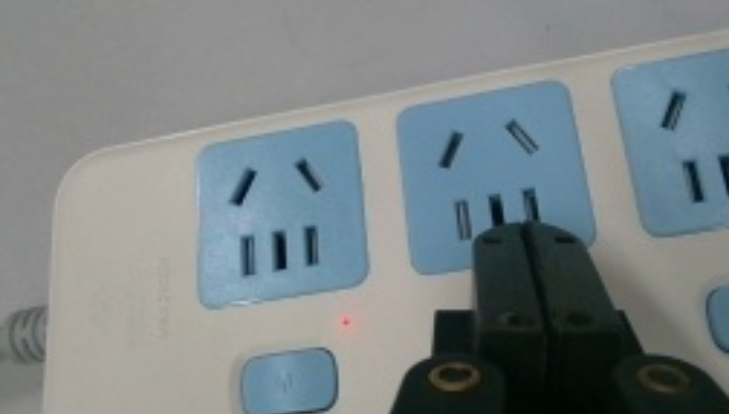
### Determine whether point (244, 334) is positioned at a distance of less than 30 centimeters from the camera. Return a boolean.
True

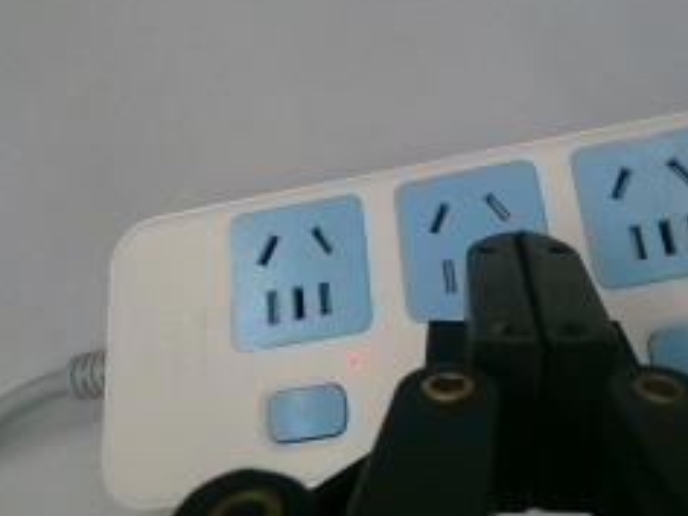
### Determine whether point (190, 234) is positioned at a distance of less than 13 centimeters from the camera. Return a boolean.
False

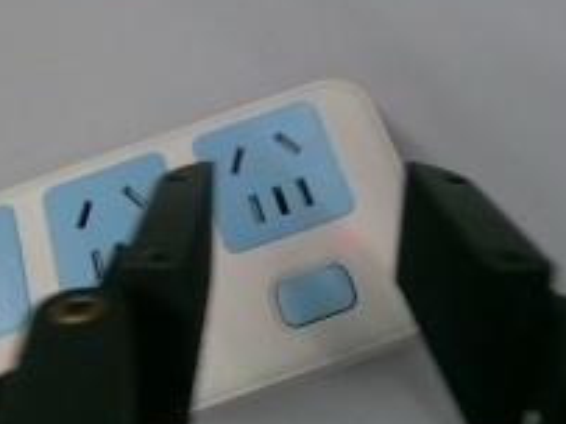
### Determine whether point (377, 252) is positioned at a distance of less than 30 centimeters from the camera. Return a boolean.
True

